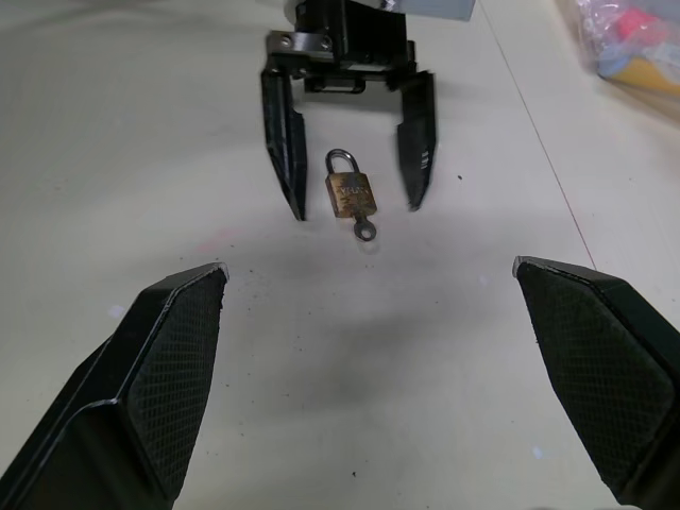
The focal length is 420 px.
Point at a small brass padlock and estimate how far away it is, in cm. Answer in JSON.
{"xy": [353, 201], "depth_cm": 22.2}
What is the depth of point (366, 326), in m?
0.201
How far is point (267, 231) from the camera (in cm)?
20.7
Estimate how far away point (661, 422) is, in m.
0.061
